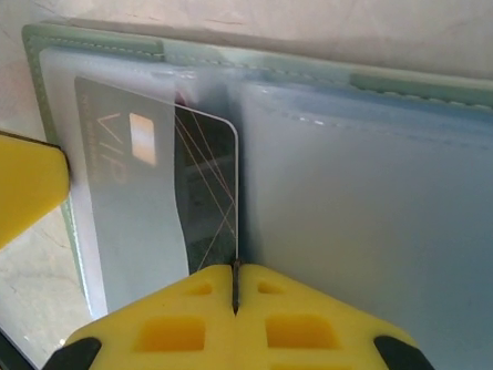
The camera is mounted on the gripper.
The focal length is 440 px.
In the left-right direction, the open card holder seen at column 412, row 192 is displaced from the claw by 1.1 in right.
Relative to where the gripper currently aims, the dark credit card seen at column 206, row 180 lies 0.2 in left and 0.9 in up.
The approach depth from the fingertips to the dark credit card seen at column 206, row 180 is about 0.4 in.
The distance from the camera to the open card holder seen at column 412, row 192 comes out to 2.7 in.
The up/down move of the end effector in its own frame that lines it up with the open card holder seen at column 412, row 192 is 1.3 in up.
